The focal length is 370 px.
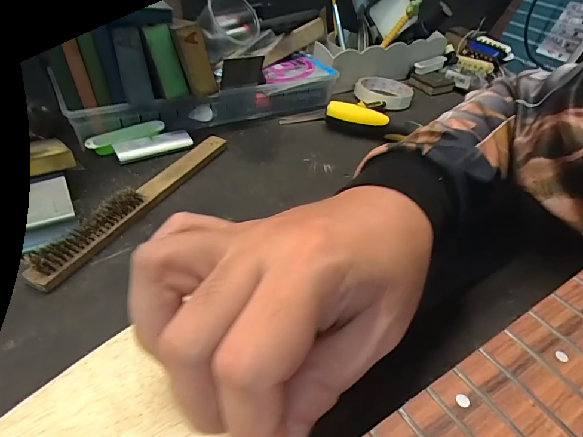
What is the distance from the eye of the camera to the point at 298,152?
42.9cm

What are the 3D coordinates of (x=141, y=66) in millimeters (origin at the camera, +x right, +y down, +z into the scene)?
(-149, -150, 364)

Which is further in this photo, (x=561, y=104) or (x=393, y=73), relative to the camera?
(x=393, y=73)

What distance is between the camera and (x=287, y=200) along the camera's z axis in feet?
1.189

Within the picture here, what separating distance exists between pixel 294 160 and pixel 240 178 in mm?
71

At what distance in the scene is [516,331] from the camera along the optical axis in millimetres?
199

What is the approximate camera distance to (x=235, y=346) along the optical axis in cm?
11.9

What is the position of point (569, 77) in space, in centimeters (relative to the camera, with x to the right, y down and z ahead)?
(21.3, -10.8, 28.1)

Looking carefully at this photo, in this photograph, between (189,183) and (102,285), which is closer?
(102,285)

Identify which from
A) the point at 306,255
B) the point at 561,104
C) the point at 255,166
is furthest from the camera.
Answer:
the point at 255,166

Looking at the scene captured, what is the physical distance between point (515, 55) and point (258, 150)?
52.9cm

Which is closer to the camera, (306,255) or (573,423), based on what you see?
(306,255)

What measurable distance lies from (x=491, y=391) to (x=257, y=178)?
0.274 metres

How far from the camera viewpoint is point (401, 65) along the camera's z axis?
2.035 feet

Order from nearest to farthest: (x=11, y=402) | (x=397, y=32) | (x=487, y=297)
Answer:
1. (x=11, y=402)
2. (x=487, y=297)
3. (x=397, y=32)

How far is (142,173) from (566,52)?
706 mm

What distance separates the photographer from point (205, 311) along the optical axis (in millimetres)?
126

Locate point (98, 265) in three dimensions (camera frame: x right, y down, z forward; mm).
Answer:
(-148, 36, 282)

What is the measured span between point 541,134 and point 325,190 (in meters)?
0.191

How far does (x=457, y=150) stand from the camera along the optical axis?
0.247 m

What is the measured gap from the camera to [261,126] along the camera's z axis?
18.59 inches

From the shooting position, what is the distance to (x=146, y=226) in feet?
1.039

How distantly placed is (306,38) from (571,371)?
0.494 m
